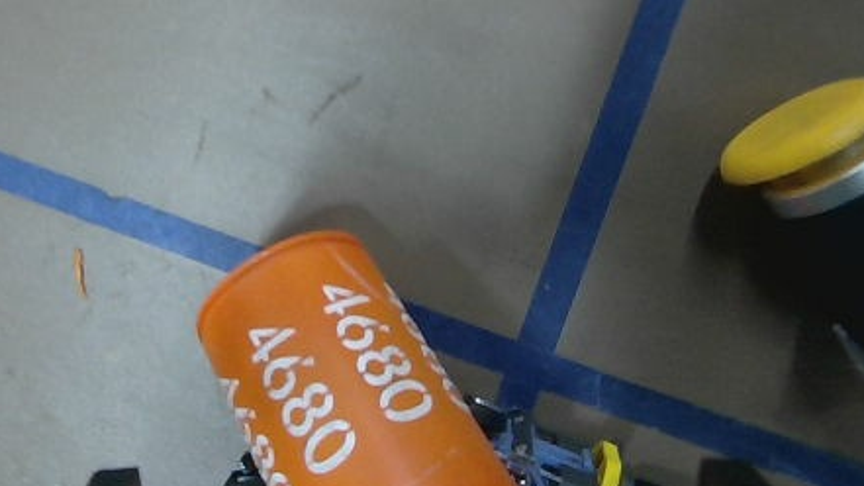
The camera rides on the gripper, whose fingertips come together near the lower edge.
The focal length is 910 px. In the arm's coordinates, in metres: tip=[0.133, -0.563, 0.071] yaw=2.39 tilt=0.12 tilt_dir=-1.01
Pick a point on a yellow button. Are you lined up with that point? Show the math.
Yellow button: pixel (831, 116)
Where the gripper would land: (416, 450)
Gap right in the image ≈ 0.087 m
Gap up in the image ≈ 0.061 m
Image right, in the arm's axes = (cos(yaw), sin(yaw)) = (cos(2.39), sin(2.39)) = (-0.731, 0.683)
Image up, in the arm's axes = (-sin(yaw), cos(yaw)) = (-0.683, -0.731)
Move = gap right × image right + gap up × image up = 0.087 × (-0.731, 0.683) + 0.061 × (-0.683, -0.731) = (-0.105, 0.015) m
Target = tip + move = (0.133, -0.563) + (-0.105, 0.015) = (0.028, -0.548) m
Length of the move = √((-0.105)² + 0.015²) = 0.106 m
Lined up (within 0.02 m)? 0.106 ≥ 0.02, so no
